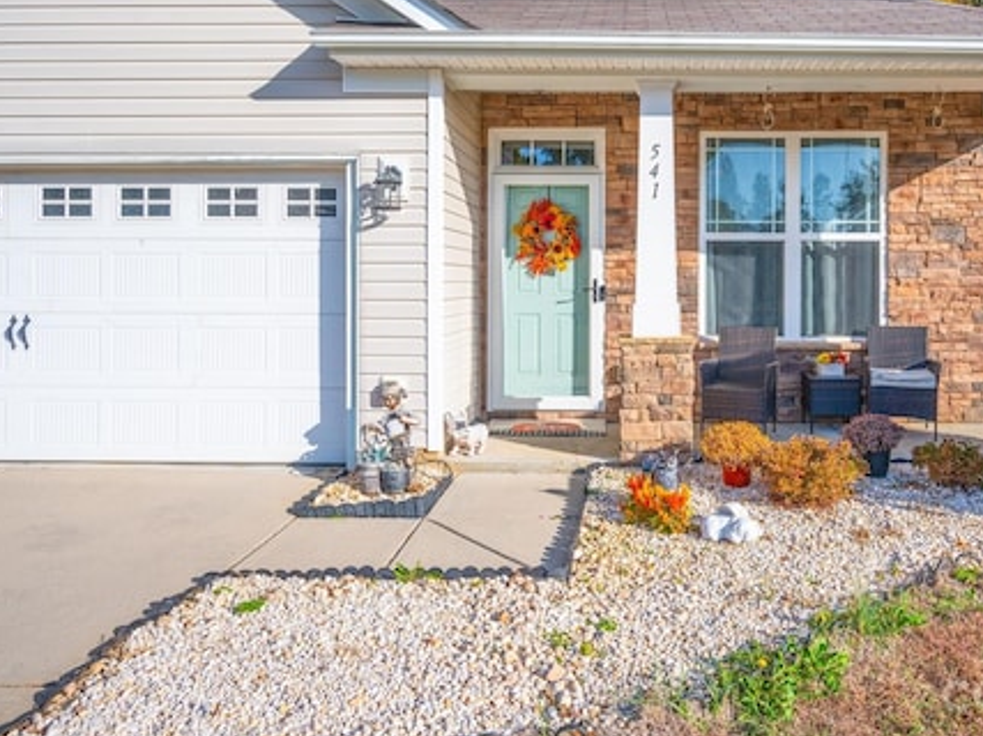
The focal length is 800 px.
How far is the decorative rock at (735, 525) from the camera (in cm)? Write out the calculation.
Edge pixels: (698, 528), (762, 528)
Physical span ≈ 31.9 cm
Apparent span = 762 − 698 = 64 px
Depth = focal length × physical span / apparent span = 800 × 31.9 / 64 = 398.8 cm
